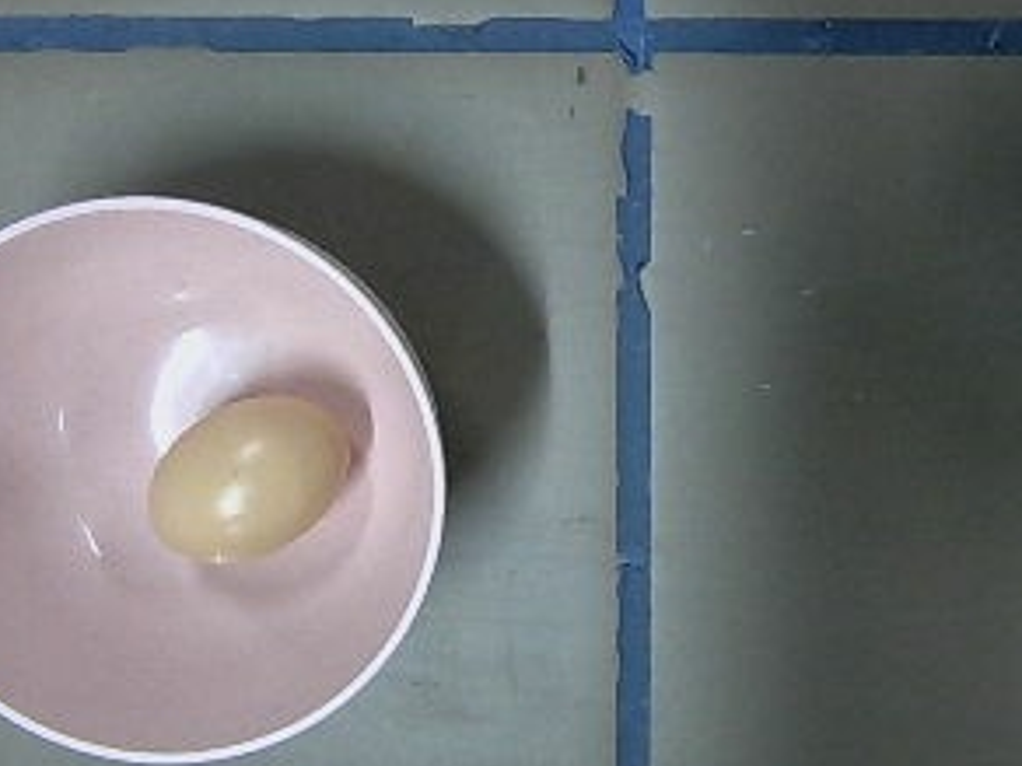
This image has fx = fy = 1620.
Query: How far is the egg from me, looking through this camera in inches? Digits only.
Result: 17.6
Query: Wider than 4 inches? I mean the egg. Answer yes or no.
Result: No.
